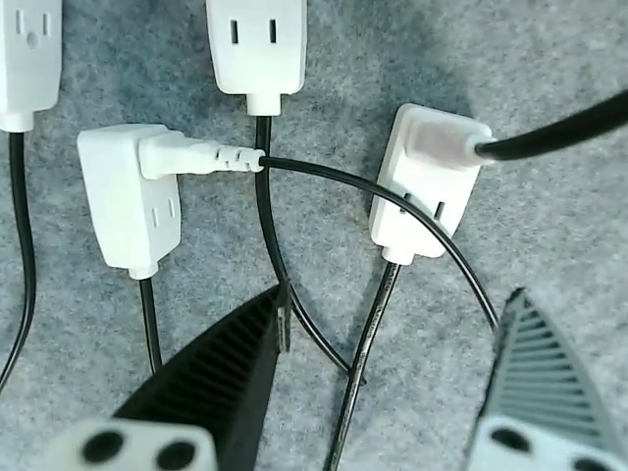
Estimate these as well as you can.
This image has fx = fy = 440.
Let me know the depth of the sockets at <254, 45>. Answer in inches. approx. 6.8 inches
What's the spatial distance between point <249, 310> and the sockets at <254, 45>? Answer in inches. approx. 4.3 inches
Report the depth value at point <317, 28>. Answer in inches. approx. 7.5 inches
Which is nearest the camera out of point <383, 234> and point <19, 444>? point <383, 234>
Estimate the distance that separates point <555, 248> and point <526, 372>. Answer in inches. approx. 5.0 inches
Point <526, 372> and point <514, 37>: how much farther off is the second one? Answer in inches. approx. 3.6 inches
Can you tell how far point <249, 310> is from the camera? Answer in inches. approx. 4.7 inches
Estimate the camera's range to point <555, 248>. Answer in inches. approx. 7.9 inches
